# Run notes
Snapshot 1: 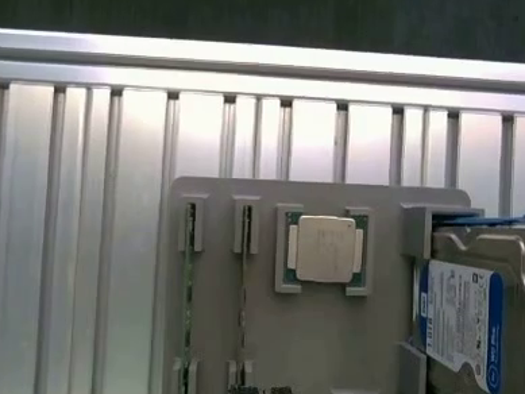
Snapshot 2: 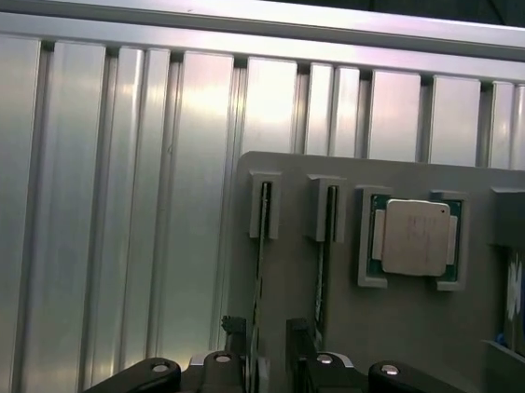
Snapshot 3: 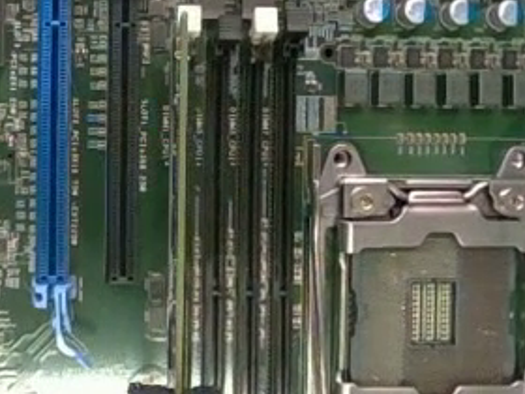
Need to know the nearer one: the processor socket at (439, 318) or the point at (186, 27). the point at (186, 27)
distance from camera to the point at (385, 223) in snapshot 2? about 0.213 m
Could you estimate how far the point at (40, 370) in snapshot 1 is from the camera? about 0.355 m
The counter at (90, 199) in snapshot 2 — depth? about 0.220 m
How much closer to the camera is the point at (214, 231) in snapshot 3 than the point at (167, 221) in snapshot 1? 0.135 m
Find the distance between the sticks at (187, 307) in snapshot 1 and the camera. about 0.352 m
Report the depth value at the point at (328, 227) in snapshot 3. about 0.236 m
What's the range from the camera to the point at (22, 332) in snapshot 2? about 0.216 m
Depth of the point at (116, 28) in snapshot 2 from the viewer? about 0.221 m
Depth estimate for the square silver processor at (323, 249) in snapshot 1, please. about 0.352 m
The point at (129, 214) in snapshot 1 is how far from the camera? about 0.365 m
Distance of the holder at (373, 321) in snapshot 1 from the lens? about 0.366 m
